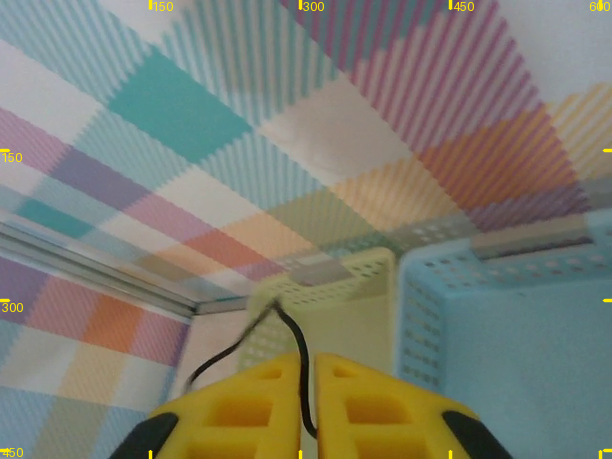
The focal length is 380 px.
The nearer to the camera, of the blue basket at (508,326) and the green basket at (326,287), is the blue basket.
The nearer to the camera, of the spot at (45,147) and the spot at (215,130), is the spot at (215,130).
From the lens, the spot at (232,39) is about 227 millimeters away.
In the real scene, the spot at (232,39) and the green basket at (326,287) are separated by 298 millimeters, point to point.
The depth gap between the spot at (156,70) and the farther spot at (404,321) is 65 millimeters.
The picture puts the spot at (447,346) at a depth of 358 millimeters.
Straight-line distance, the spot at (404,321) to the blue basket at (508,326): 96 millimeters.
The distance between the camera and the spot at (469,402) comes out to 324 millimeters.
